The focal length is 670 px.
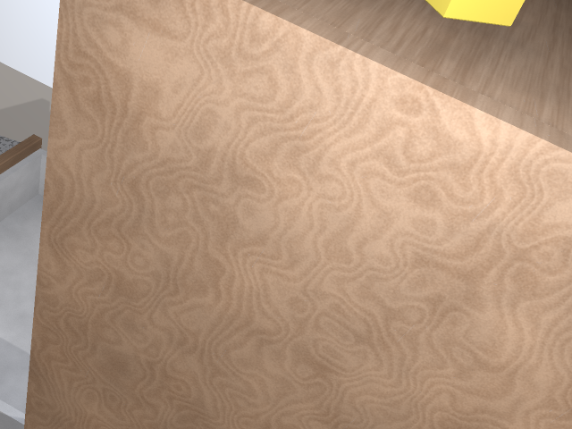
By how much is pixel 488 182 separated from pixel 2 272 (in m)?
0.609

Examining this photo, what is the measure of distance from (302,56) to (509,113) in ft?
0.264

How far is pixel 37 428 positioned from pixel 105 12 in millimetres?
330

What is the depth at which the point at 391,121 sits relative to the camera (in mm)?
256

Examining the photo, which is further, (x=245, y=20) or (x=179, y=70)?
(x=179, y=70)

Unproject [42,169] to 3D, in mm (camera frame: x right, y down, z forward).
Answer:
(-293, -54, 803)

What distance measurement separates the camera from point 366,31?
267mm

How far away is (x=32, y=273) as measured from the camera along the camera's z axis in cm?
73.2

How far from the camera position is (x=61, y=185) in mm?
343

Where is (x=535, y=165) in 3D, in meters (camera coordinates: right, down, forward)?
(0.091, -0.018, 0.244)

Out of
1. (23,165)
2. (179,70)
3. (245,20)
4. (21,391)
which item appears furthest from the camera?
(23,165)

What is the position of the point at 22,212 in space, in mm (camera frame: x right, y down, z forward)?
(-314, -3, 796)

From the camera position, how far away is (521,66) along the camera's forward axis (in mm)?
288

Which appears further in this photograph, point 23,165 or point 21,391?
point 23,165

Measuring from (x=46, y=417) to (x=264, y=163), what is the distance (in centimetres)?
29.3

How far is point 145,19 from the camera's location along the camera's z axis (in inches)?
10.76

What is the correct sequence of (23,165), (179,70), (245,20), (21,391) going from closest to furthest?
(245,20), (179,70), (21,391), (23,165)

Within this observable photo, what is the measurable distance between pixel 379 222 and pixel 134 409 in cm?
23.0

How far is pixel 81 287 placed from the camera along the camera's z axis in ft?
1.245

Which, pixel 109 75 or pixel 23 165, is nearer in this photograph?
pixel 109 75

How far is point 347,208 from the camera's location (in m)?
0.284

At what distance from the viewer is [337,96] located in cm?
25.9

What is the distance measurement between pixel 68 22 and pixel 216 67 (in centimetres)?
7.2
